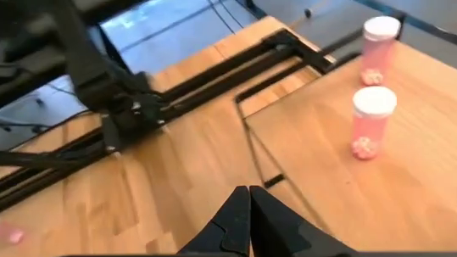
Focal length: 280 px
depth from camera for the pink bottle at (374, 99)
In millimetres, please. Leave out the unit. 200
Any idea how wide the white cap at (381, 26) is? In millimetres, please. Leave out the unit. 28
